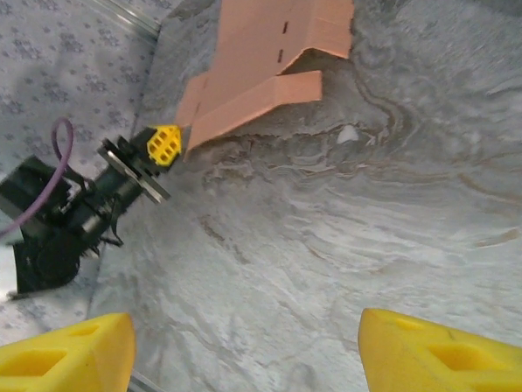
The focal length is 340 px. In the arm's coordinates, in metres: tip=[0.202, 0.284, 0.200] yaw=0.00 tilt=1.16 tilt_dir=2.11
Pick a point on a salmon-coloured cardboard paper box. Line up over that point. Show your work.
Salmon-coloured cardboard paper box: at (268, 25)
Spot straight below the gripper: (487, 345)
Error right in the image ≈ -0.111 m
Error up in the image ≈ 0.361 m
Image right, in the arm's axes = (cos(yaw), sin(yaw)) = (cos(0.00), sin(0.00)) = (1.000, 0.000)
Image up, in the arm's axes = (-sin(yaw), cos(yaw)) = (0.000, 1.000)
Move = error right × image right + error up × image up = -0.111 × (1.000, 0.000) + 0.361 × (0.000, 1.000) = (-0.111, 0.361) m
Target = tip + move = (0.202, 0.284) + (-0.111, 0.361) = (0.091, 0.645) m
Length of the move = √((-0.111)² + 0.361²) = 0.378 m
Already lined up (within 0.02 m)? 0.378 ≥ 0.02, so no
